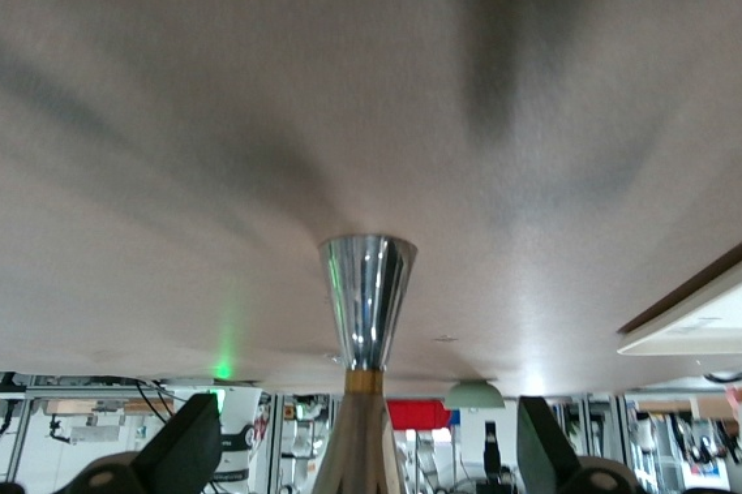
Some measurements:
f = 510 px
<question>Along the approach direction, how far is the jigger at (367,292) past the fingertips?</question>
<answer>3.4 cm</answer>
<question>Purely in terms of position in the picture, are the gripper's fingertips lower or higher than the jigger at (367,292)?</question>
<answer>lower</answer>
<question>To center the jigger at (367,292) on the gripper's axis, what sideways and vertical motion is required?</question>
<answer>left by 0.3 cm, up by 3.7 cm</answer>
